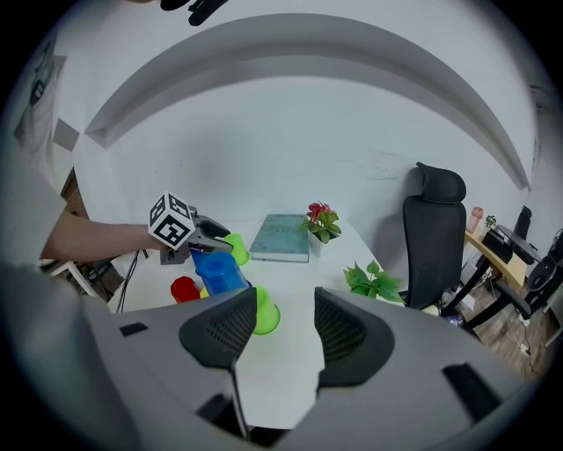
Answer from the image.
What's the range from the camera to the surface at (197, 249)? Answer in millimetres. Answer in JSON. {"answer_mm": 271}
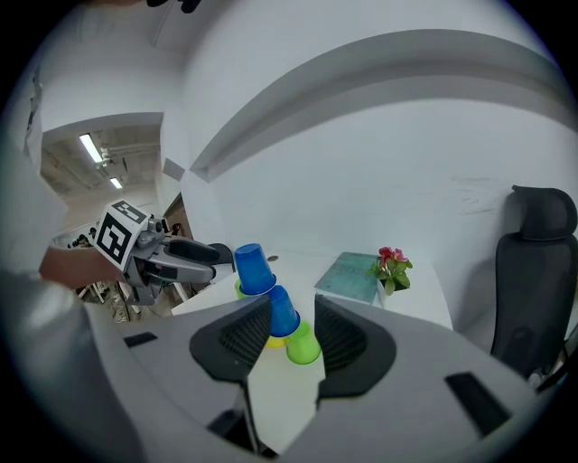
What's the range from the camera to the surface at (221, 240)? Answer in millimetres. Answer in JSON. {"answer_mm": 1263}
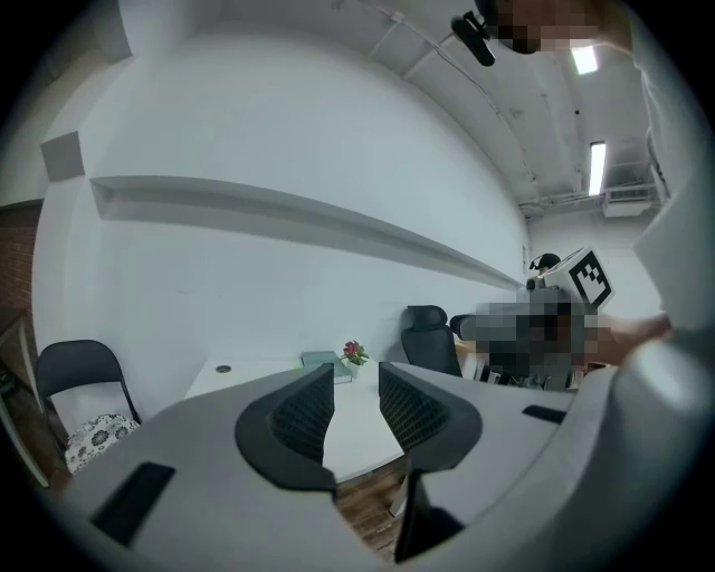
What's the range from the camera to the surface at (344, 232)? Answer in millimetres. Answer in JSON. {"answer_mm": 879}
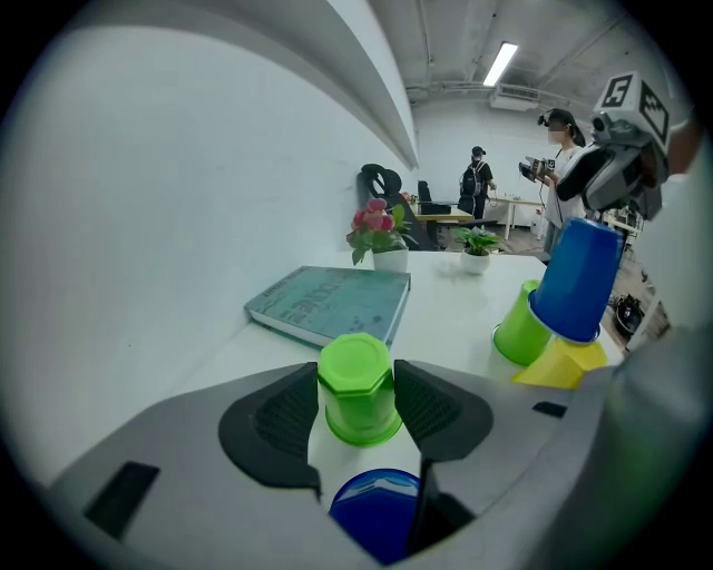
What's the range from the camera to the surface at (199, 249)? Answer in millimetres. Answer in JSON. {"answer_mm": 191}
